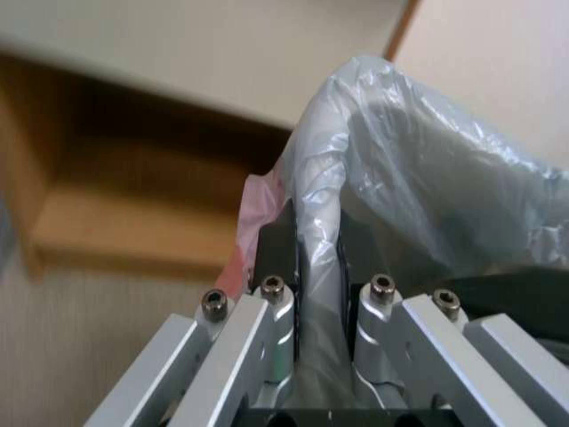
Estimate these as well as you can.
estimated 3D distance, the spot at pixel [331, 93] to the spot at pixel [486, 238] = 134 millimeters
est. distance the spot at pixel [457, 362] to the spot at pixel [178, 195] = 510 millimeters
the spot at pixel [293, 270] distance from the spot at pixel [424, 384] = 46 millimeters
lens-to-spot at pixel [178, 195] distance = 517 millimeters
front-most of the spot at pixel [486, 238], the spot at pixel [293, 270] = the spot at pixel [293, 270]
